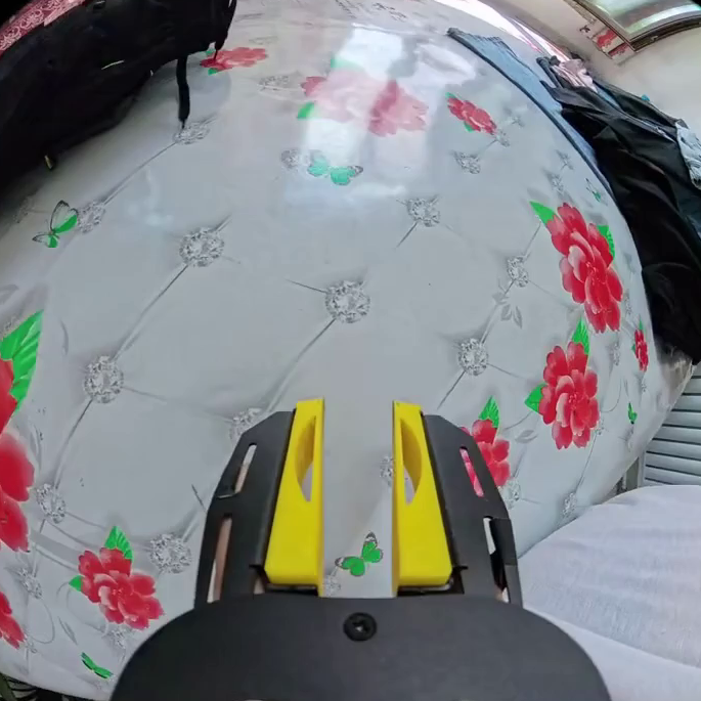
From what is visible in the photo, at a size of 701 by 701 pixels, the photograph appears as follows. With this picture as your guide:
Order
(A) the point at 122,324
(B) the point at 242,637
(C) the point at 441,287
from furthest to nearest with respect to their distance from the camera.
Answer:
(C) the point at 441,287 → (A) the point at 122,324 → (B) the point at 242,637

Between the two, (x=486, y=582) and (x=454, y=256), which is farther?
(x=454, y=256)

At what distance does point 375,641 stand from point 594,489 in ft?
1.401

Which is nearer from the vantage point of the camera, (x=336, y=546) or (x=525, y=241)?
(x=336, y=546)

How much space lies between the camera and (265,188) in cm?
23.3

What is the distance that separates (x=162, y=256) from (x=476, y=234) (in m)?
0.293

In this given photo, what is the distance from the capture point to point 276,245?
0.747ft

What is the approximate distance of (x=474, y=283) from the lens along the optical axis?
10.43 inches

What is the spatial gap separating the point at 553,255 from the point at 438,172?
0.572 feet

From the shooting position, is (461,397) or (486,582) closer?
(486,582)

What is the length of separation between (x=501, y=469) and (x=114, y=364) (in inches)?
14.10

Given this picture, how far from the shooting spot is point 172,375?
0.638 ft

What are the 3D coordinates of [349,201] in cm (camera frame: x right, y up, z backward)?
(-0.2, 13.7, -24.9)

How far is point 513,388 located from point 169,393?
1.006 feet

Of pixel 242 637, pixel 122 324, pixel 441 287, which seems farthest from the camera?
pixel 441 287

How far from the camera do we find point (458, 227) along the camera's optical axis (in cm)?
27.2

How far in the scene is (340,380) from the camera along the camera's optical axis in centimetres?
22.2

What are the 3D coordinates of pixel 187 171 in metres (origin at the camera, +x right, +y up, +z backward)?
(-0.149, 0.171, -0.220)

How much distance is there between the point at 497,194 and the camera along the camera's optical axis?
0.295 metres

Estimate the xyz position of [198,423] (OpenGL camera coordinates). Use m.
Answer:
(-0.114, -0.050, -0.193)

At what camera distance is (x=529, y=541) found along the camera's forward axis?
239 millimetres

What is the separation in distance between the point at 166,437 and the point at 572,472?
42.7cm

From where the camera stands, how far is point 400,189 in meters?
0.263
